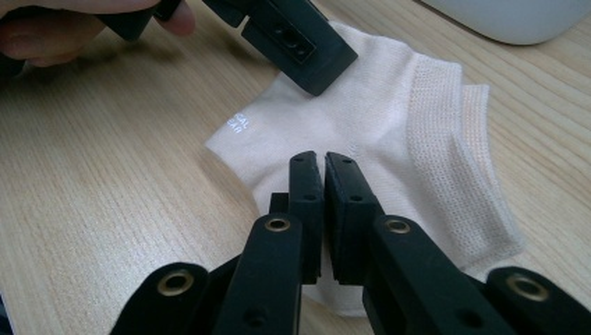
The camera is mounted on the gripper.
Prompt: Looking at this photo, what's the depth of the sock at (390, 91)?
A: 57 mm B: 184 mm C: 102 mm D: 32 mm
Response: C

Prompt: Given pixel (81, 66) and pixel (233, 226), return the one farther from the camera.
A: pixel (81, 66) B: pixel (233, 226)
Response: A

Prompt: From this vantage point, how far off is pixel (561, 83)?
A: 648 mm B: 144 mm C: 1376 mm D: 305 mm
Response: B

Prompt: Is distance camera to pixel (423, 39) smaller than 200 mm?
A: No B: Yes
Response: B

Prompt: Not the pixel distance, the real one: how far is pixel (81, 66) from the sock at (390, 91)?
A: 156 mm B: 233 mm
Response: A

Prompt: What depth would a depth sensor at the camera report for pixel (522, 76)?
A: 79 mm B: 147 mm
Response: B

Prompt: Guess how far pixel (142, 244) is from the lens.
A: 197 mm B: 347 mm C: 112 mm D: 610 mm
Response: C

